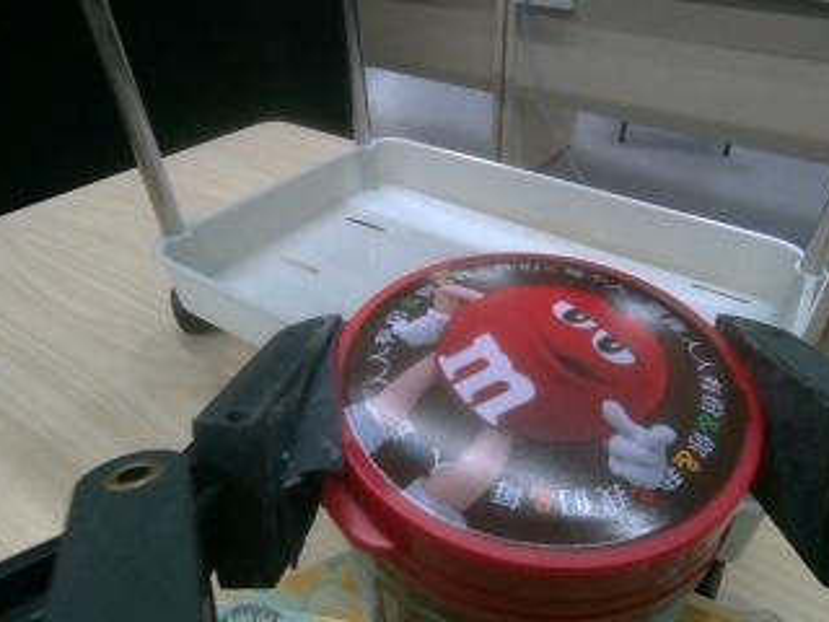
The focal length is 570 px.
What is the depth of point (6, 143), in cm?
90.3
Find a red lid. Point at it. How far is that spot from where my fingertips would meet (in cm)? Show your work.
Where the fingertips would meet: pixel (519, 344), depth ≈ 11.2 cm
Red lid: pixel (555, 428), depth ≈ 7.5 cm
Forward = object depth - fingertip depth = 7.5 - 11.2 = -3.7 cm
Right of the fingertips ≈ 0.2 cm
Down from the fingertips ≈ 0.9 cm
Total distance = √(forward² + right² + down²) = √((-3.7)² + 0.2² + 0.9²) = 3.8 cm
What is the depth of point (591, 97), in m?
1.765
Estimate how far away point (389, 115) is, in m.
2.541
